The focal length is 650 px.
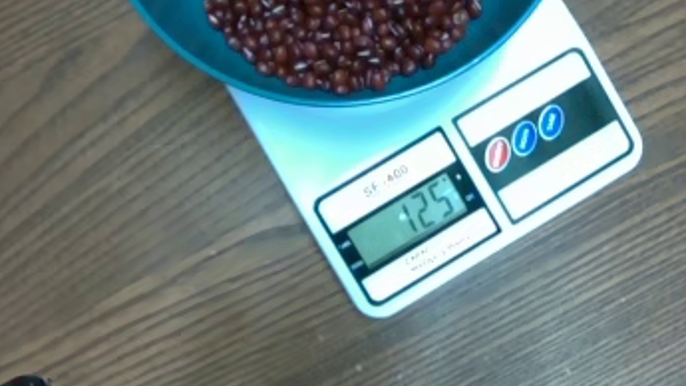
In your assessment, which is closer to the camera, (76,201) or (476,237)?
(476,237)

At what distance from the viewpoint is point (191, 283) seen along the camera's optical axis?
0.312 metres

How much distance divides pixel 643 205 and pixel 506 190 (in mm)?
72

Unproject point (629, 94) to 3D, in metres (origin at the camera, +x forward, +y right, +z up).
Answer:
(0.308, 0.140, 0.048)

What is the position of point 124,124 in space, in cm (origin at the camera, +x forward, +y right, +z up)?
(32.0, -10.6, 3.4)

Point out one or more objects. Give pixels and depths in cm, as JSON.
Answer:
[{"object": "display", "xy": [412, 205], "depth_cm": 29.2}, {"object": "scale", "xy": [462, 186], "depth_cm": 29.1}]

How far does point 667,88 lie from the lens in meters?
0.307

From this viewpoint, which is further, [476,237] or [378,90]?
[476,237]

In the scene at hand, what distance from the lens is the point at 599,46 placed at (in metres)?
0.311

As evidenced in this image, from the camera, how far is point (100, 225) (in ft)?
1.039

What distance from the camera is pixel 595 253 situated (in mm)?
303

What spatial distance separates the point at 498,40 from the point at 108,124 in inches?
7.84

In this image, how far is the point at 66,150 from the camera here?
12.63 inches

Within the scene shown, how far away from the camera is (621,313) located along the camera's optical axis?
0.300m

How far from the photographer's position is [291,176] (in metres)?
0.291

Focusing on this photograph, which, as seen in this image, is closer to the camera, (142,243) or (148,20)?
(148,20)

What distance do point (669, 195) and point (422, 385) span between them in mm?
149

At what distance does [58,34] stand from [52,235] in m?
0.100
